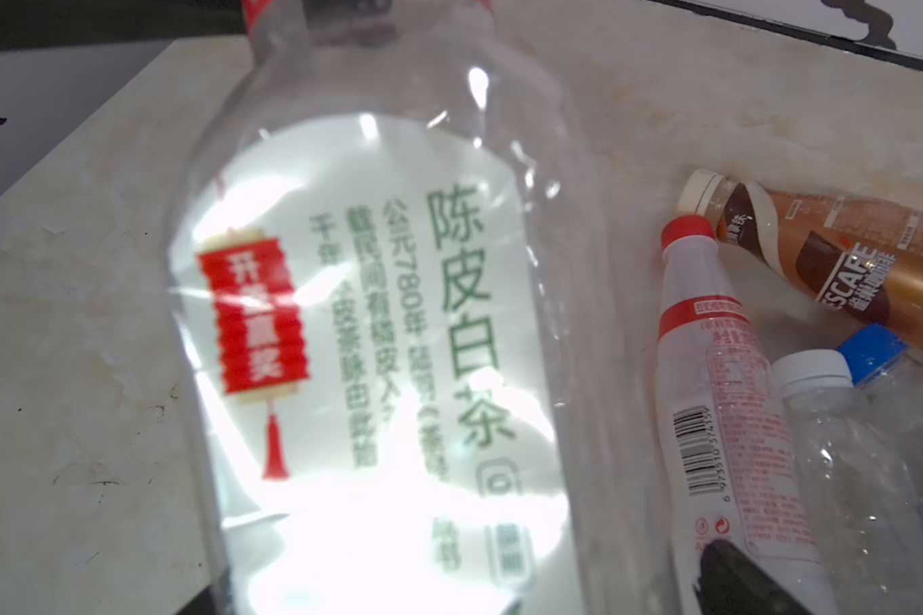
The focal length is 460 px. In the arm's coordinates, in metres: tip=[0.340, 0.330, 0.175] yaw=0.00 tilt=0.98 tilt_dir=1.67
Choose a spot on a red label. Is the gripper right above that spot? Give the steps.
Red label: pixel (705, 307)
Where the gripper would land: (525, 575)
Offset right in the picture ≈ 0.100 m
Offset up in the picture ≈ 0.110 m
Picture right, in the arm's axes = (cos(yaw), sin(yaw)) = (cos(0.00), sin(0.00)) = (1.000, 0.000)
Picture up, in the arm's axes = (-sin(yaw), cos(yaw)) = (0.000, 1.000)
Move = offset right × picture right + offset up × picture up = 0.100 × (1.000, 0.000) + 0.110 × (0.000, 1.000) = (0.100, 0.110) m
New position = tip + move = (0.340, 0.330) + (0.100, 0.110) = (0.440, 0.440) m
Length of the move = √(0.100² + 0.110²) = 0.149 m
Lined up (within 0.02 m)? 0.149 ≥ 0.02, so no
